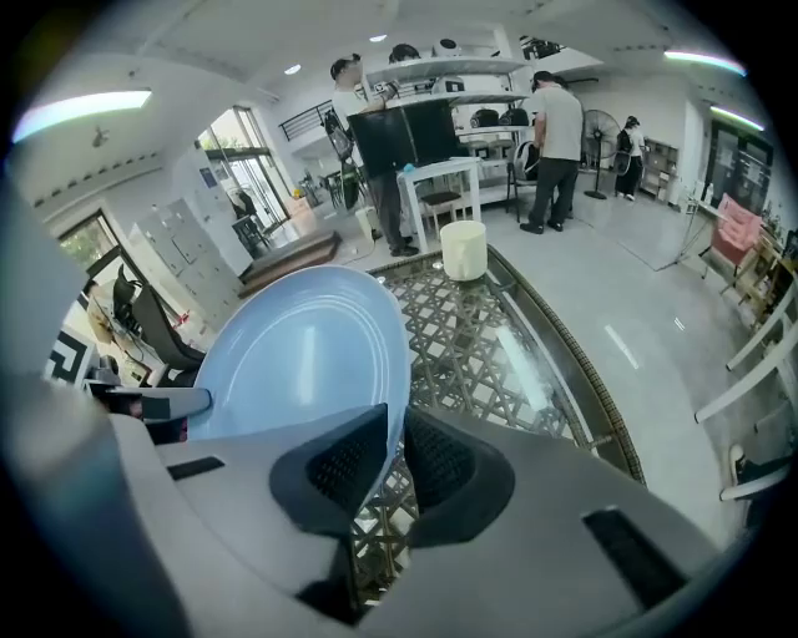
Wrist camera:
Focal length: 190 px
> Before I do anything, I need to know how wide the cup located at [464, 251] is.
To grasp the cup located at [464, 251], the gripper must open about 7.9 centimetres.
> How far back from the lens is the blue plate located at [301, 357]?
The camera is separated from the blue plate located at [301, 357] by 17.6 centimetres.
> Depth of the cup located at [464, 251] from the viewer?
From the viewpoint of this photo, the cup located at [464, 251] is 29.3 centimetres away.
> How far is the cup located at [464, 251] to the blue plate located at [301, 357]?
The distance from the cup located at [464, 251] to the blue plate located at [301, 357] is 28.1 centimetres.
